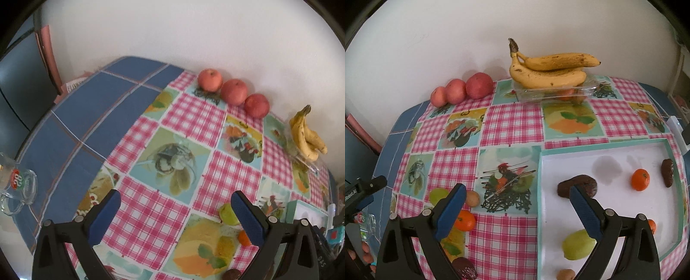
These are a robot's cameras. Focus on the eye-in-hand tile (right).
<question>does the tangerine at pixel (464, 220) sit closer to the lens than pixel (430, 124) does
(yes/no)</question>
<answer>yes</answer>
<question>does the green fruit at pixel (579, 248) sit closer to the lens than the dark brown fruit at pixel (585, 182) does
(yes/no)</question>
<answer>yes</answer>
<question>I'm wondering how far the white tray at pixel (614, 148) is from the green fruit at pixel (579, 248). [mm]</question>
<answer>Somewhere around 166 millimeters.</answer>
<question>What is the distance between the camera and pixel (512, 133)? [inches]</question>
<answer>Estimated at 10.0 inches.</answer>
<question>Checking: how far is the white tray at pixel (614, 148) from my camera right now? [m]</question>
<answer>It's about 0.181 meters away.</answer>
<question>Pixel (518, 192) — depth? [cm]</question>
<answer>Around 20.0 centimeters.</answer>
